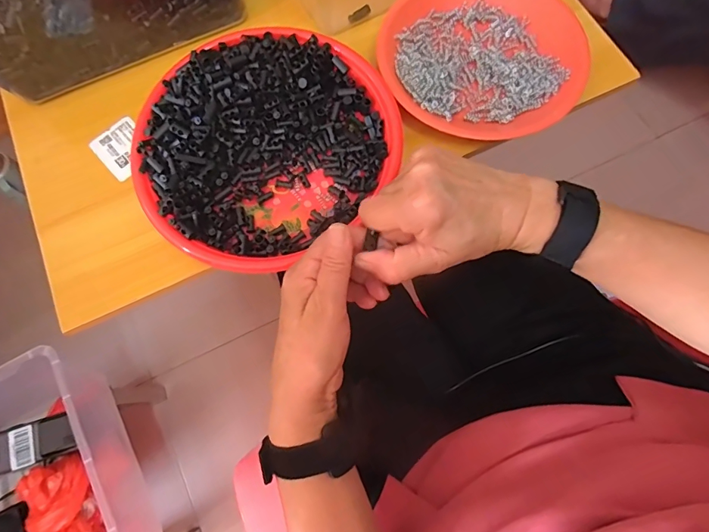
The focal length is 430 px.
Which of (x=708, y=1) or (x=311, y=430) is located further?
(x=708, y=1)

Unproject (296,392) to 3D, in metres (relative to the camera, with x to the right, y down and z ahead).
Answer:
(-0.036, 0.078, 0.265)

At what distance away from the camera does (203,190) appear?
371 millimetres

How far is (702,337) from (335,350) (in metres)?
0.244

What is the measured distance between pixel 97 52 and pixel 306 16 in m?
0.217

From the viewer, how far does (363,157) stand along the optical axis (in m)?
0.394

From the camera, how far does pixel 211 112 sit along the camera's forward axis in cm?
38.1

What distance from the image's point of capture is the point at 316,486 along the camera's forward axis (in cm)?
27.4

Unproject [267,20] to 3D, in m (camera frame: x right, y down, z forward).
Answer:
(-0.096, -0.270, 0.458)

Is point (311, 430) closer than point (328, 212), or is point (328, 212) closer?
point (311, 430)

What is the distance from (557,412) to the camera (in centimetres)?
34.6

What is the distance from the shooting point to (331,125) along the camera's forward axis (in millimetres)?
397

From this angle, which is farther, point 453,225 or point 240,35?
point 240,35

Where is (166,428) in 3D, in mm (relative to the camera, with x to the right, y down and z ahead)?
(-368, 316, 827)

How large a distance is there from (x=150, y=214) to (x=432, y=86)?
0.944 feet

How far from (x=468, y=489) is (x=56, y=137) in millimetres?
522

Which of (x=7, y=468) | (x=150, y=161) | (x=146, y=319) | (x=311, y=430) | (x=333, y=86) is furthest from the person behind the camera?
(x=146, y=319)

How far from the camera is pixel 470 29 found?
1.457 feet

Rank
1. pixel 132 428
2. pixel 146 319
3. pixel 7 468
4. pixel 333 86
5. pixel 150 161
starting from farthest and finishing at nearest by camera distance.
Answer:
pixel 146 319 → pixel 132 428 → pixel 7 468 → pixel 333 86 → pixel 150 161

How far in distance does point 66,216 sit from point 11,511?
41.4 centimetres

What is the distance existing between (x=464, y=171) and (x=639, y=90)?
942 mm

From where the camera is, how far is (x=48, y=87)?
1.347 feet

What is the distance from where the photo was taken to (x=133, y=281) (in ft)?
1.351
